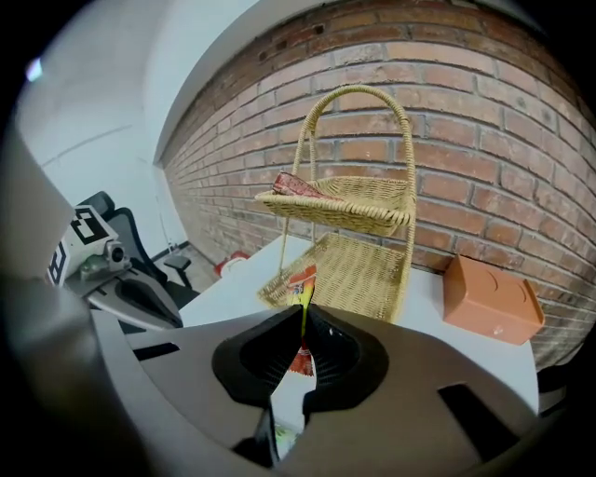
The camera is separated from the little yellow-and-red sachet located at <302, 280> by 13.2 cm.
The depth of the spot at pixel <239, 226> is 71.6 cm.
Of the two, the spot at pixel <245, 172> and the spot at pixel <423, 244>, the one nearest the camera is the spot at pixel <423, 244>.
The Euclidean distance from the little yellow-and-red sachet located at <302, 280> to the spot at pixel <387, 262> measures 26.2 cm.
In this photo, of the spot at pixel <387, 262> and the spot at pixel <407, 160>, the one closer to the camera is the spot at pixel <407, 160>.
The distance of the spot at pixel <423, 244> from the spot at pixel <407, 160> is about 27.3 cm.
